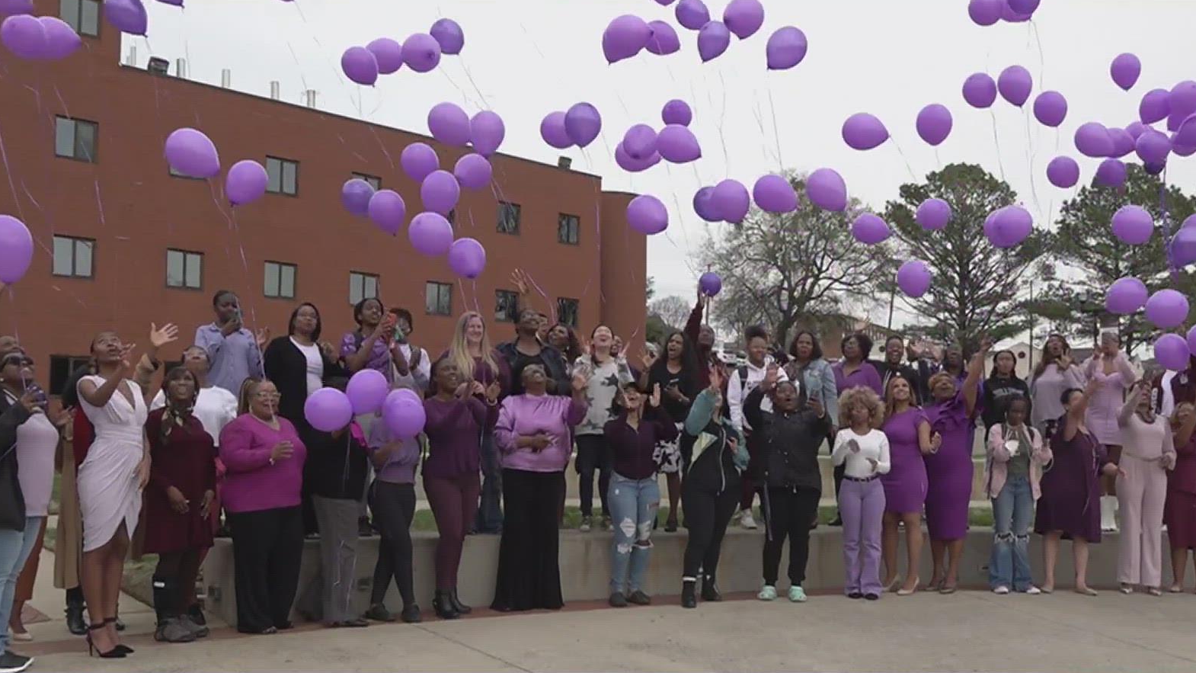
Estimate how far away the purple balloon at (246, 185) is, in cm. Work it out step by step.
Edge pixels: (245, 159), (245, 204)
Actual size ≈ 27.5 cm
Apparent size = 204 - 159 = 45 px
Focal length ≈ 1060 px
Depth = focal length × actual size / apparent size = 1060 × 27.5 / 45 = 647.8 cm
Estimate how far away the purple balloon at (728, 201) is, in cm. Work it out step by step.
Edge pixels: (731, 179), (731, 223)
Actual size ≈ 32.2 cm
Apparent size = 223 - 179 = 44 px
Depth = focal length × actual size / apparent size = 1060 × 32.2 / 44 = 775.7 cm
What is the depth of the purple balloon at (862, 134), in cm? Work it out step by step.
Edge pixels: (841, 134), (889, 134)
Actual size ≈ 36.2 cm
Apparent size = 889 - 841 = 48 px
Depth = focal length × actual size / apparent size = 1060 × 36.2 / 48 = 799.4 cm
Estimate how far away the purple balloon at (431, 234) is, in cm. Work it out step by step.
Edge pixels: (407, 234), (454, 234)
Actual size ≈ 29.2 cm
Apparent size = 454 - 407 = 47 px
Depth = focal length × actual size / apparent size = 1060 × 29.2 / 47 = 658.6 cm
